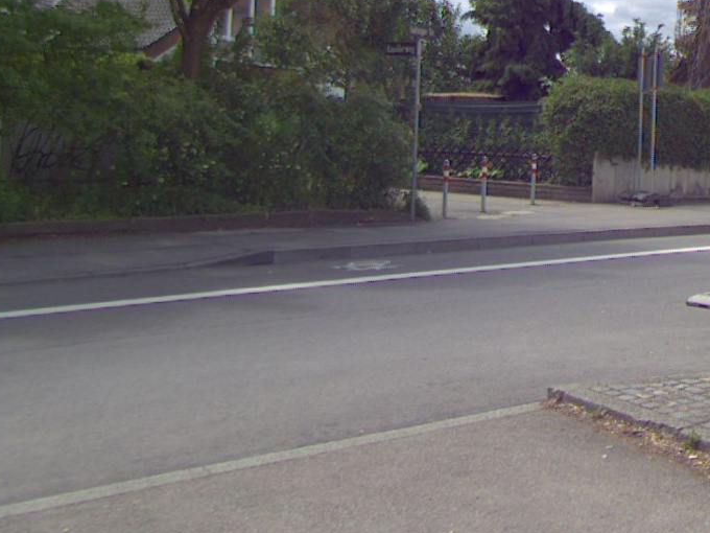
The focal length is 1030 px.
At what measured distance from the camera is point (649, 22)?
68.1ft

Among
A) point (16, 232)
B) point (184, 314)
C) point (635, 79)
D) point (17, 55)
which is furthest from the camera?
point (635, 79)

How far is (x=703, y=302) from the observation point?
8.86 m

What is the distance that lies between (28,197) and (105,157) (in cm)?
292

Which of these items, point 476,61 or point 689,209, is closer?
point 689,209

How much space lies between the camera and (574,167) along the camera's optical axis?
20568 millimetres

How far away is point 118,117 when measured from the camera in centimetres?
1432

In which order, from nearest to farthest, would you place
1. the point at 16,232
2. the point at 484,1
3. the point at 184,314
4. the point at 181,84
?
the point at 184,314, the point at 16,232, the point at 181,84, the point at 484,1

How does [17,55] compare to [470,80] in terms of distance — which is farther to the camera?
[470,80]

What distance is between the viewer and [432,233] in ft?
44.7

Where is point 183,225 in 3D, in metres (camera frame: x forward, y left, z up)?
(13.87, 2.09, 0.53)

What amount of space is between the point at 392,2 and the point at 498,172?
5.29 meters

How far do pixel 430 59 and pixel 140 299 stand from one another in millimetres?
18400

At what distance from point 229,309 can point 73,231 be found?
4903mm

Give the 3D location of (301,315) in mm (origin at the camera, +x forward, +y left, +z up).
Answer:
(8541, 392, -356)

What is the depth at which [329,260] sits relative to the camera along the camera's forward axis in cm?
1175

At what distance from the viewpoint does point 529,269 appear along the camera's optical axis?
10997 mm

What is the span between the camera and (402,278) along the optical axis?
34.2ft

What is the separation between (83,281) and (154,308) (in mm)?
1648

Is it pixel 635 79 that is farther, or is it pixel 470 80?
pixel 470 80

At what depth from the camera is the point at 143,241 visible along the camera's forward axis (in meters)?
12.5

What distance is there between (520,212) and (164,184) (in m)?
5.41

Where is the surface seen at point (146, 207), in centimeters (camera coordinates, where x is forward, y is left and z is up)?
(1406, 258, 75)
